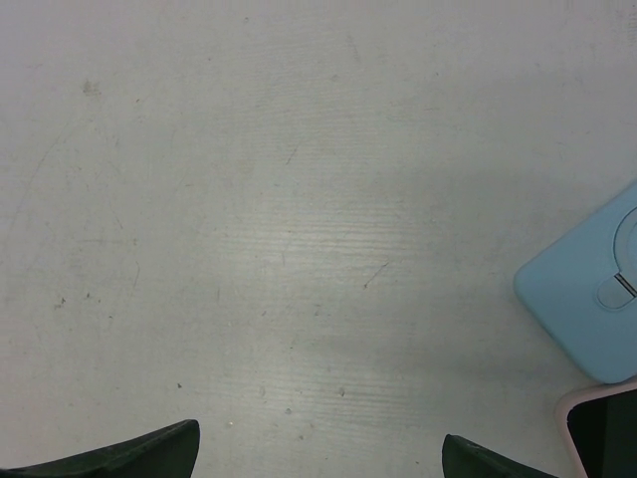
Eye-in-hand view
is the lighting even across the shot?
not quite, there's a soft bright patch near the middle and the edges look a bit dimmer.
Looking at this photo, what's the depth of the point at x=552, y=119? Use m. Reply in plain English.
It's about 0.210 m away.
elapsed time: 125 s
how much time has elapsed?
125 seconds
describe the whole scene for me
a scuffed, pale tabletop with small specks and scratches fills most of the view. at the right edge there's part of a light blue case-like object with rounded corners, and below it a dark-faced item with a pale pink rim. two dark gripper tips poke in from the bottom.
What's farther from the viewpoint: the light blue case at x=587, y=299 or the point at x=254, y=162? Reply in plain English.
The point at x=254, y=162, it's more distant.
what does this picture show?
a mostly empty, worn whitish surface with a light blue item and a pink-rimmed dark item at the right edge, seen from above two dark gripper tips.
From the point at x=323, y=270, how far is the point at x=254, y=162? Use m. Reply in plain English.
Best guess: 0.082 m.
